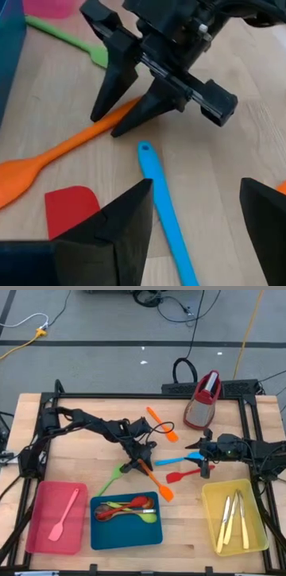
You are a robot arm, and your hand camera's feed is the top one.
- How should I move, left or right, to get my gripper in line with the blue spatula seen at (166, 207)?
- That's left.
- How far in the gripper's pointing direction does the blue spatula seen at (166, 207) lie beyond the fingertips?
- 7.9 centimetres in the pointing direction.
